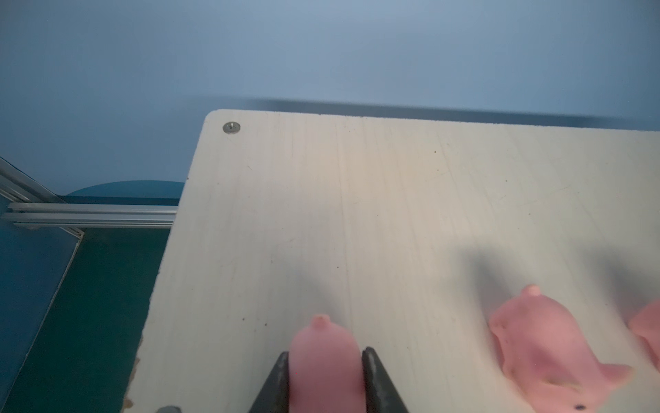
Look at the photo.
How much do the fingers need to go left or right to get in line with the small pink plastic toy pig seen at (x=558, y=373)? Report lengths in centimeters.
8.7 cm right.
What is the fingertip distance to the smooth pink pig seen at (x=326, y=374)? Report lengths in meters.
0.018 m.
